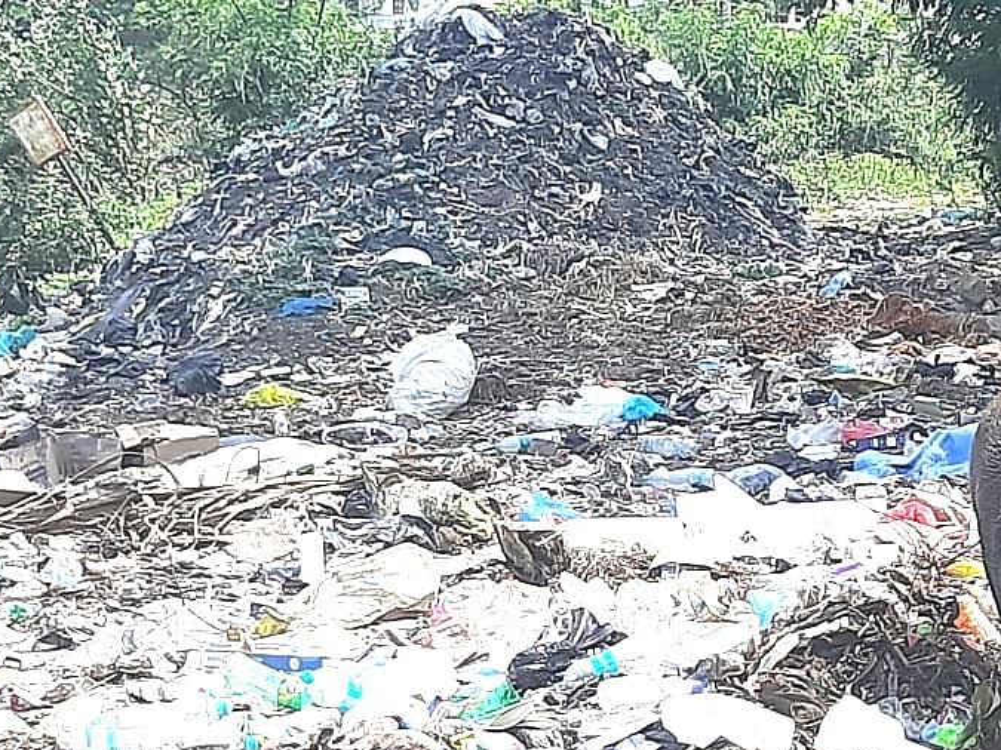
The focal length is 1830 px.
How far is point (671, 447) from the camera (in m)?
7.652
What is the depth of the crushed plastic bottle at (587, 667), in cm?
479.7
